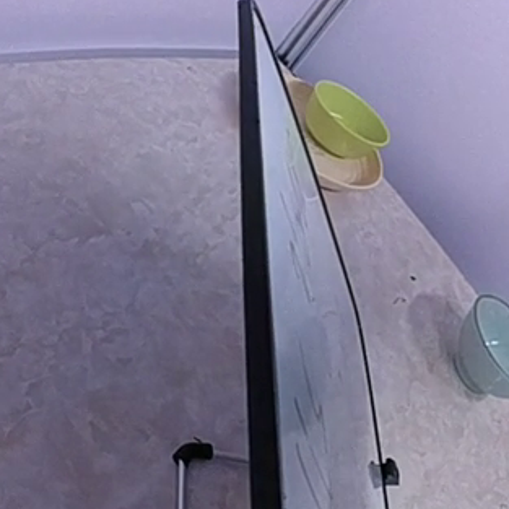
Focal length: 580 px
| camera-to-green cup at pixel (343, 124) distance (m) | 0.695 |
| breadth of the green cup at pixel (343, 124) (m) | 0.098 |
